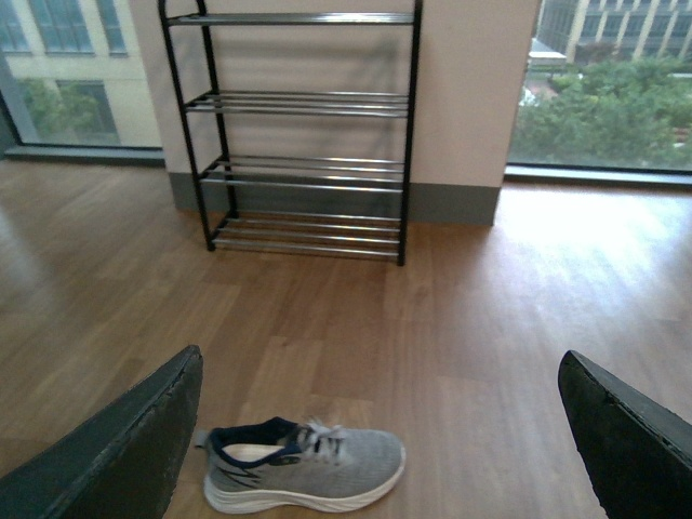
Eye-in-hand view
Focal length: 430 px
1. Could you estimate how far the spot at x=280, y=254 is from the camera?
Seen from the camera, the spot at x=280, y=254 lies at a depth of 1094 mm.
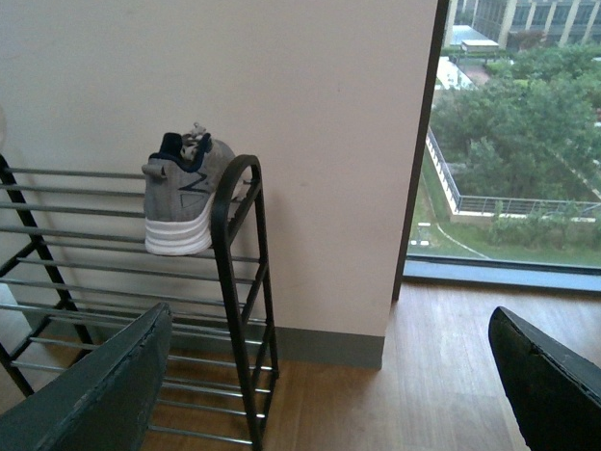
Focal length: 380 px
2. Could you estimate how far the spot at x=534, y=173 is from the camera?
Seen from the camera, the spot at x=534, y=173 lies at a depth of 1010 mm.
